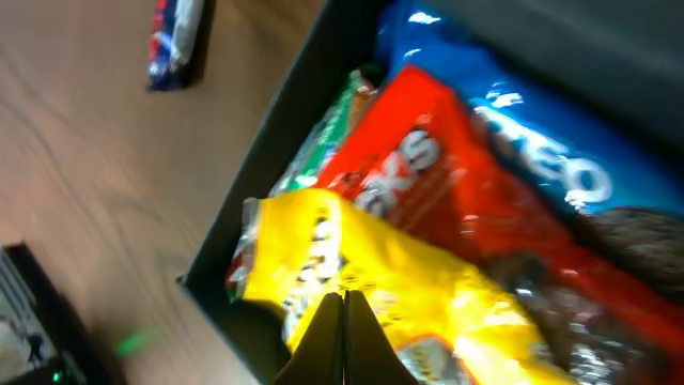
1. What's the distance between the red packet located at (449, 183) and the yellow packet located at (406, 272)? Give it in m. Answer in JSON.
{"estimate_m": 0.041}
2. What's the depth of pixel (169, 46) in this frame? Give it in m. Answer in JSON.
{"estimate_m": 0.255}
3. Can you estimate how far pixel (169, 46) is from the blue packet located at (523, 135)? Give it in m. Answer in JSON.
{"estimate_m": 0.246}
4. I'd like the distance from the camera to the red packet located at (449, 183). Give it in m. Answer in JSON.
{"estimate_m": 0.137}
